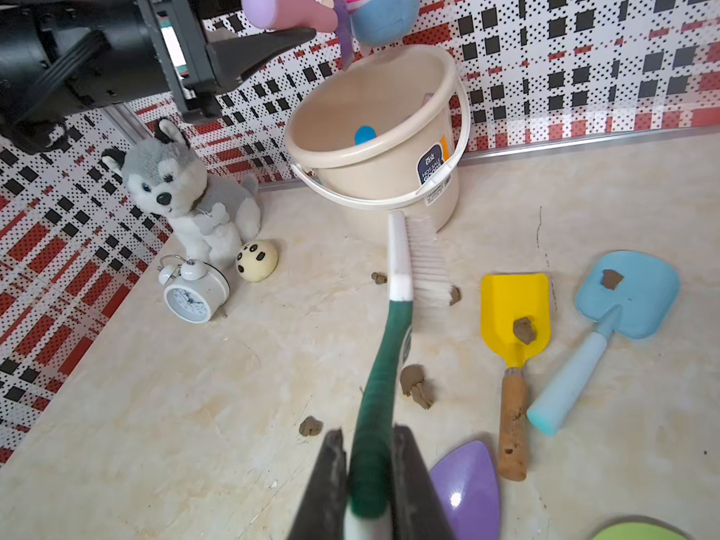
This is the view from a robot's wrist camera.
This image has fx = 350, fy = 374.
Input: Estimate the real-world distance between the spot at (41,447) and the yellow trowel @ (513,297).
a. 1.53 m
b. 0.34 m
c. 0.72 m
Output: c
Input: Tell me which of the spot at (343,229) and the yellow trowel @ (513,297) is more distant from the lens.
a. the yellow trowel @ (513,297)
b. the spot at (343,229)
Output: b
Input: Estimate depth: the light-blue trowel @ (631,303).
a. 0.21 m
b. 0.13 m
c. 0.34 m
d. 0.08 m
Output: c
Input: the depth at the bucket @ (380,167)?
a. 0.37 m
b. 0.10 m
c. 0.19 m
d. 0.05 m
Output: a
